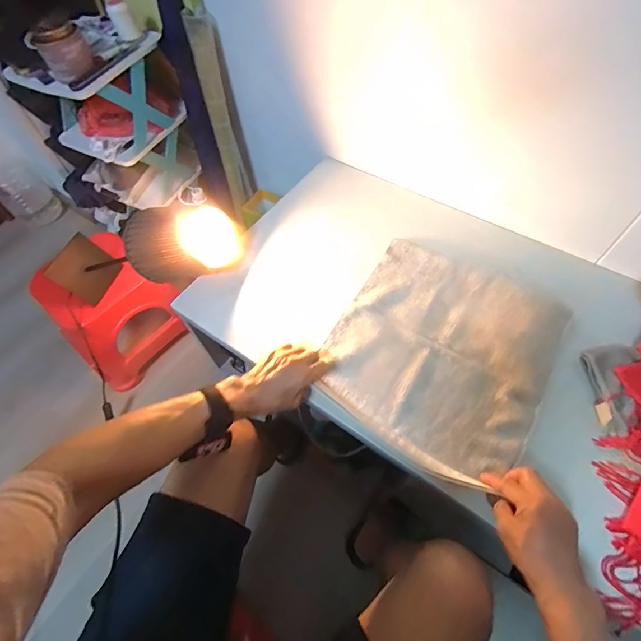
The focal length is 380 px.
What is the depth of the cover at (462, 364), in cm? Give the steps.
Edges: (333, 326), (535, 416)
Real span ≈ 35.3 cm
Span in pixels = sqrt((535 - 333)^2 + (416 - 326)^2) = 221 px
Depth = focal length * real span / span in pixels = 380 * 35.3 / 221 = 60.7 cm
